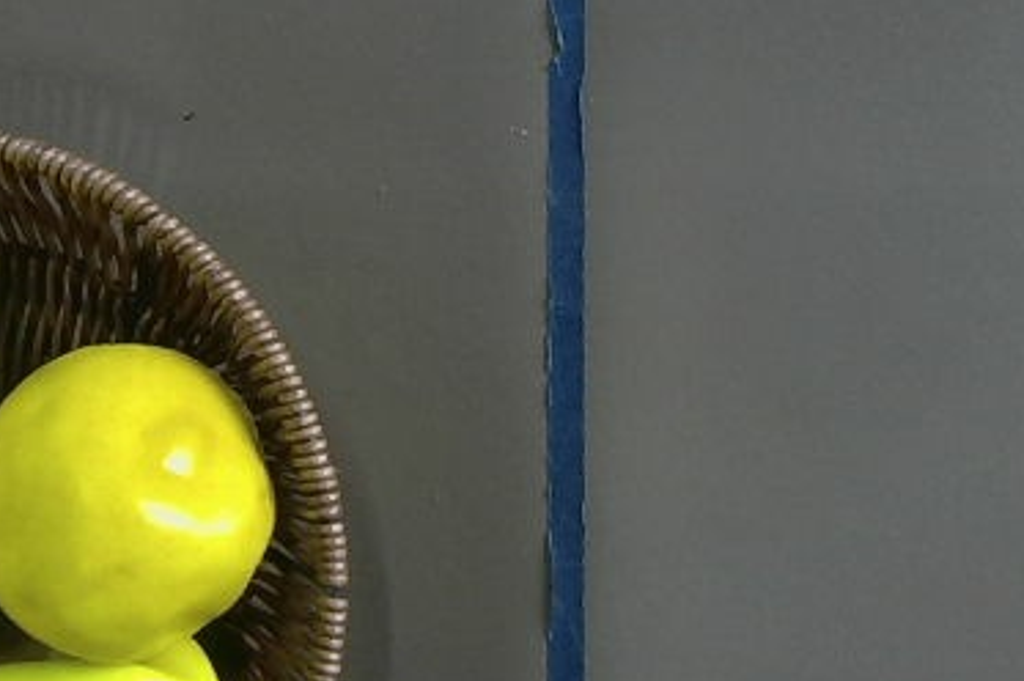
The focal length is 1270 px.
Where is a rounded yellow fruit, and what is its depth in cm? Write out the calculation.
Pixel: (122, 487)
Edges: (49, 363), (185, 635)
Span in pixels = √((185 - 49)² + (635 - 363)²) = 304 px
Actual span ≈ 7.4 cm
Depth = focal length × actual span / span in pixels = 1270 × 7.4 / 304 = 30.9 cm
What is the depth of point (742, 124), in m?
0.342
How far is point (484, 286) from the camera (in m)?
0.354
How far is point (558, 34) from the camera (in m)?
0.349
